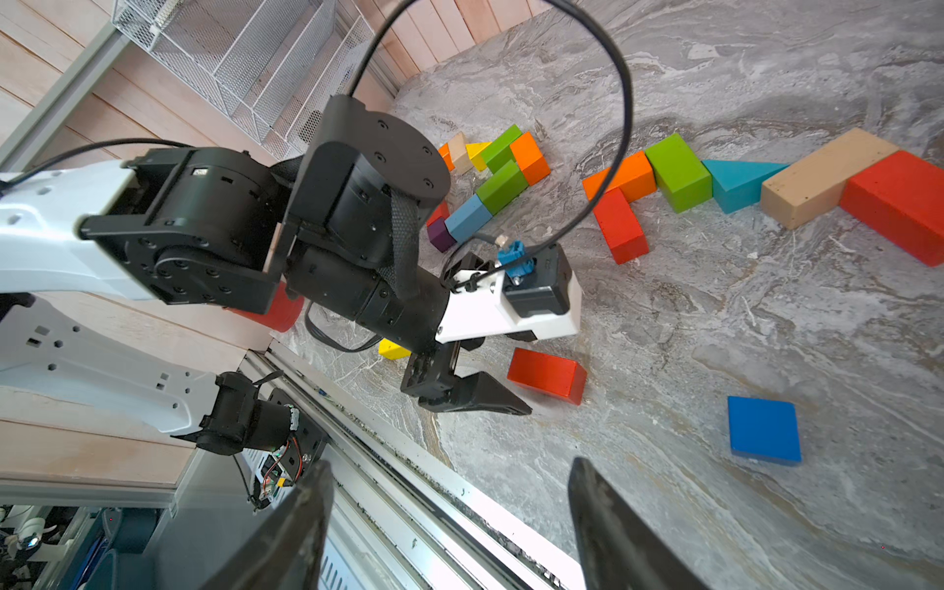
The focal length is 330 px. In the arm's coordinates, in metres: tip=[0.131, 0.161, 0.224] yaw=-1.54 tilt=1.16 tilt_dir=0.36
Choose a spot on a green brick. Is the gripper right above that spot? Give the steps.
Green brick: at (683, 177)
Spot straight below the gripper: (632, 510)
Offset right in the picture ≈ 0.111 m
Offset up in the picture ≈ 0.227 m
Picture right, in the arm's axes = (cos(yaw), sin(yaw)) = (cos(-1.54), sin(-1.54)) = (0.031, -1.000)
Picture up, in the arm's axes = (-sin(yaw), cos(yaw)) = (1.000, 0.031)
Move = offset right * picture right + offset up * picture up = 0.111 * (0.031, -1.000) + 0.227 * (1.000, 0.031) = (0.230, -0.104) m
Target = tip + move = (0.131, 0.161) + (0.230, -0.104) = (0.361, 0.057) m
Distance to move = sqrt(0.230^2 + (-0.104)^2) = 0.252 m
Lined up (within 0.02 m)? 0.252 >= 0.02, so no
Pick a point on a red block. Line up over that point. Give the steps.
Red block: at (555, 375)
Spot straight below the gripper: (632, 510)
Offset right in the picture ≈ -0.029 m
Offset up in the picture ≈ 0.090 m
Picture right, in the arm's axes = (cos(yaw), sin(yaw)) = (cos(-1.54), sin(-1.54)) = (0.031, -1.000)
Picture up, in the arm's axes = (-sin(yaw), cos(yaw)) = (1.000, 0.031)
Move = offset right * picture right + offset up * picture up = -0.029 * (0.031, -1.000) + 0.090 * (1.000, 0.031) = (0.089, 0.032) m
Target = tip + move = (0.131, 0.161) + (0.089, 0.032) = (0.220, 0.193) m
Distance to move = sqrt(0.089^2 + 0.032^2) = 0.095 m
Lined up to begin with (within 0.02 m)? 0.095 >= 0.02, so no
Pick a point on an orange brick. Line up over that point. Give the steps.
Orange brick: at (526, 150)
Spot straight below the gripper: (632, 510)
Offset right in the picture ≈ -0.018 m
Offset up in the picture ≈ 0.367 m
Picture right, in the arm's axes = (cos(yaw), sin(yaw)) = (cos(-1.54), sin(-1.54)) = (0.031, -1.000)
Picture up, in the arm's axes = (-sin(yaw), cos(yaw)) = (1.000, 0.031)
Move = offset right * picture right + offset up * picture up = -0.018 * (0.031, -1.000) + 0.367 * (1.000, 0.031) = (0.366, 0.029) m
Target = tip + move = (0.131, 0.161) + (0.366, 0.029) = (0.497, 0.190) m
Distance to move = sqrt(0.366^2 + 0.029^2) = 0.367 m
Lined up to begin with (within 0.02 m)? 0.367 >= 0.02, so no
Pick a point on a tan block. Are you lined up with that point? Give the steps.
Tan block: at (801, 193)
Spot straight below the gripper: (632, 510)
Offset right in the picture ≈ 0.165 m
Offset up in the picture ≈ 0.174 m
Picture right, in the arm's axes = (cos(yaw), sin(yaw)) = (cos(-1.54), sin(-1.54)) = (0.031, -1.000)
Picture up, in the arm's axes = (-sin(yaw), cos(yaw)) = (1.000, 0.031)
Move = offset right * picture right + offset up * picture up = 0.165 * (0.031, -1.000) + 0.174 * (1.000, 0.031) = (0.179, -0.160) m
Target = tip + move = (0.131, 0.161) + (0.179, -0.160) = (0.310, 0.001) m
Distance to move = sqrt(0.179^2 + (-0.160)^2) = 0.240 m
Lined up (within 0.02 m)? 0.240 >= 0.02, so no
